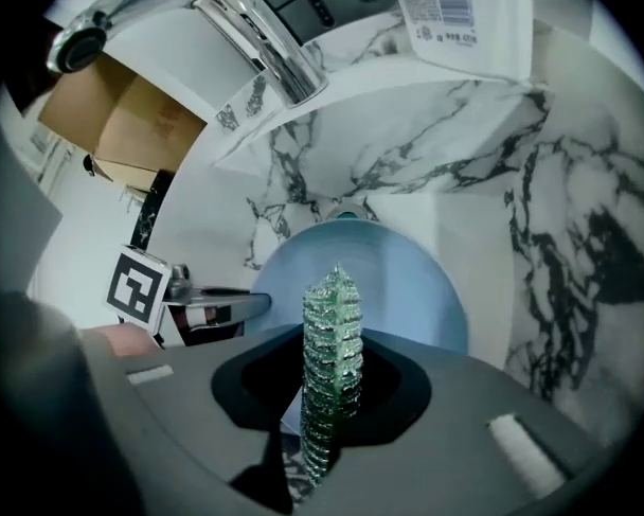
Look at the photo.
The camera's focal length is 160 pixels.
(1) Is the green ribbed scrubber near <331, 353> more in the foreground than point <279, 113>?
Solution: Yep.
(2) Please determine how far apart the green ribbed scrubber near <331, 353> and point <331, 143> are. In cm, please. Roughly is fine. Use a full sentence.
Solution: The distance from the green ribbed scrubber near <331, 353> to point <331, 143> is 16 centimeters.
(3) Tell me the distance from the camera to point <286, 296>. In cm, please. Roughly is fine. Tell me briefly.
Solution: The scene depth at point <286, 296> is 21 centimeters.
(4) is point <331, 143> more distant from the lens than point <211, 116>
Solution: Nope.
